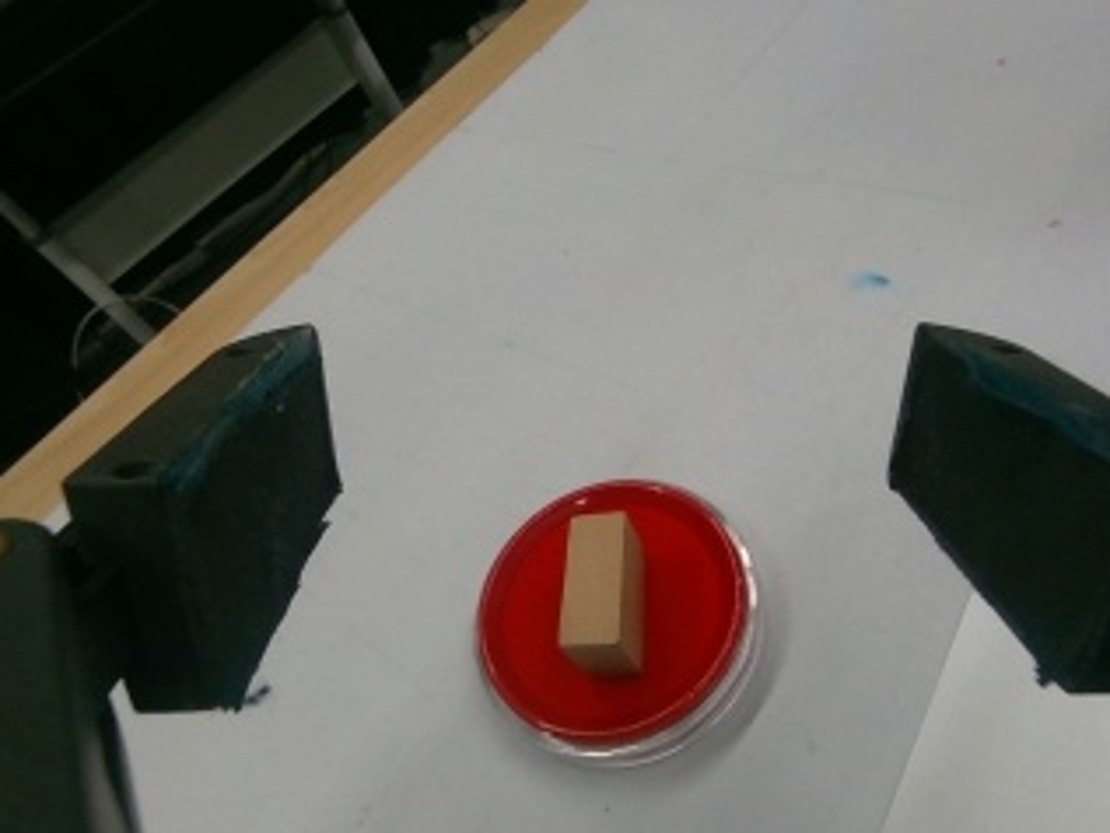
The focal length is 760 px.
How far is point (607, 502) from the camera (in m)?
0.229
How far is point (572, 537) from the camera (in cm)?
19.6
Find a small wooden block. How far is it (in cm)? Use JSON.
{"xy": [604, 561], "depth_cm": 19.0}
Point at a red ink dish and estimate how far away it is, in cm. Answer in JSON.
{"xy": [614, 722], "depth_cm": 18.8}
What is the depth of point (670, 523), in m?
0.218
